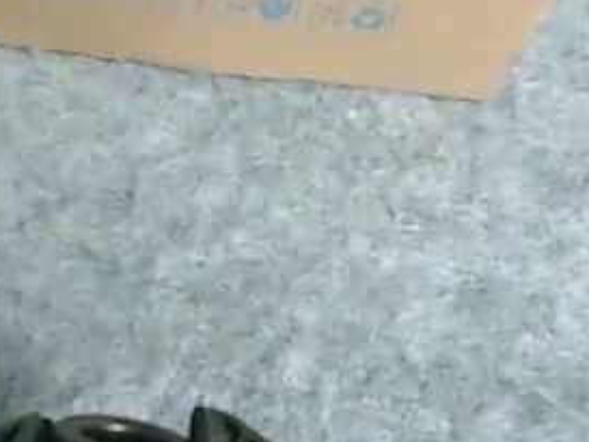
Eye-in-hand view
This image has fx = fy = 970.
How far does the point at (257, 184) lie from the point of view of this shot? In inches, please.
9.1
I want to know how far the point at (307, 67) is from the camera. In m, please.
0.247
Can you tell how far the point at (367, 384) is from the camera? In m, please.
0.209
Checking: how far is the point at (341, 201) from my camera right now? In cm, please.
23.4
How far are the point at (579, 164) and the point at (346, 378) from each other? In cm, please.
9.0
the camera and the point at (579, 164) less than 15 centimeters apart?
No
